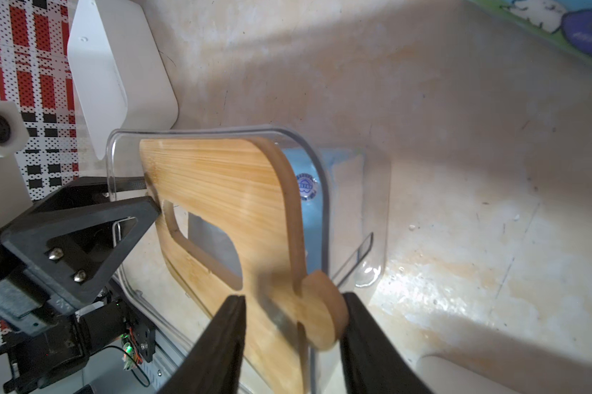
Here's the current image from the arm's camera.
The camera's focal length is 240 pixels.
**Question:** Is the gripper pointing at the bamboo lid at pixel (x=225, y=184) tightly enough, meaning within 20 mm? Answer yes or no.
**Answer:** no

**Question:** Looking down the gripper's axis, how far ahead of the tips is the white tub at pixel (x=116, y=66) in mm? Roughly is fine. Tell me briefly.
**Answer:** Something like 222 mm.

**Question:** How should I move, left or right, to get my gripper in line with the white tub at pixel (x=116, y=66)? Tell me briefly.
**Answer:** Pretty sure it's left.

